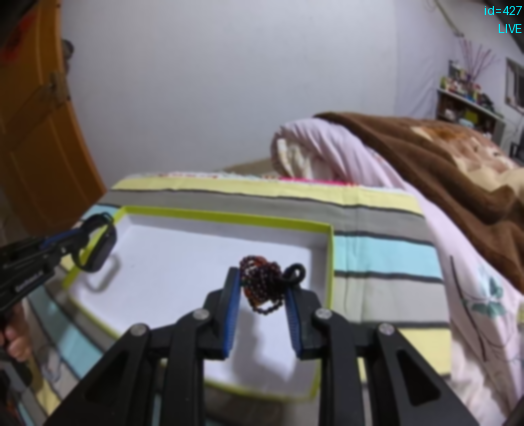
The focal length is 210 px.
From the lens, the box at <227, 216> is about 220 millimeters away.
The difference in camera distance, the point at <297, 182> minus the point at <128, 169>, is -810 millimeters.
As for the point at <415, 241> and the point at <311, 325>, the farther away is the point at <415, 241>.
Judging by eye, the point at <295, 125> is 544 millimeters from the camera.
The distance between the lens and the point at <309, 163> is 498 millimeters.
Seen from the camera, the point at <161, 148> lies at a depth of 1106 millimeters.
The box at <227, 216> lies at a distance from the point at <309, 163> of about 343 millimeters.
